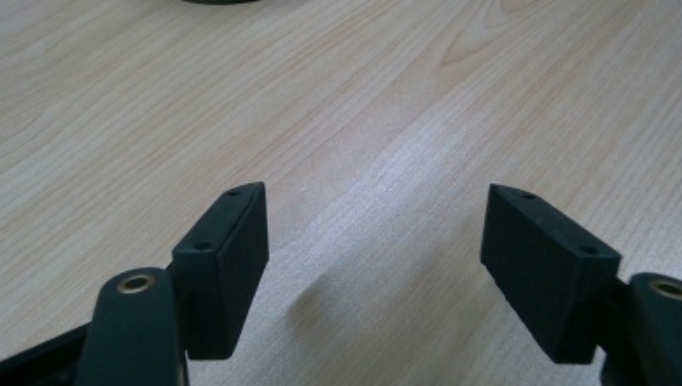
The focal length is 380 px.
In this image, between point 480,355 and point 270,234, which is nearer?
point 480,355

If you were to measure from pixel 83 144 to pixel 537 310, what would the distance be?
0.182 m

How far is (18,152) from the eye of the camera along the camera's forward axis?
166 mm

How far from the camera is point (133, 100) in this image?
175 millimetres

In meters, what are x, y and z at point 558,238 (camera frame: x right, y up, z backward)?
(0.040, -0.008, -0.070)

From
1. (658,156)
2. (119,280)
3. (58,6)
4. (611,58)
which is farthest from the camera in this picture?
(58,6)

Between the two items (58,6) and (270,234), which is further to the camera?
(58,6)

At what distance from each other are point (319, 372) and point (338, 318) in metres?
0.016

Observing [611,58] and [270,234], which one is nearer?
[270,234]

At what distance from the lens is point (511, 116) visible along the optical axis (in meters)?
0.145

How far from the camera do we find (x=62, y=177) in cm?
15.5

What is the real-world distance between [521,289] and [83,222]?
150 millimetres

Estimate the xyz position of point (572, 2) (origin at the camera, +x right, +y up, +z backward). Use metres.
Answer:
(0.108, 0.089, -0.175)

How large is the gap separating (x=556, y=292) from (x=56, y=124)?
0.206m

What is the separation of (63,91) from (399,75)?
164 millimetres

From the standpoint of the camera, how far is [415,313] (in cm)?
11.2

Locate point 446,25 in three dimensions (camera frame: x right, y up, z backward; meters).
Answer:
(0.050, 0.079, -0.176)

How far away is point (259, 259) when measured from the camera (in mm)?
93

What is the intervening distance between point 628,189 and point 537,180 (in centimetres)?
2.8

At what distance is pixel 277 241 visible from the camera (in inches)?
5.07

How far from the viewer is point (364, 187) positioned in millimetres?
136

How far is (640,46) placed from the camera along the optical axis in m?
0.156

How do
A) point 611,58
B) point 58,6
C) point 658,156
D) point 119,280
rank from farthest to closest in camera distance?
1. point 58,6
2. point 611,58
3. point 658,156
4. point 119,280
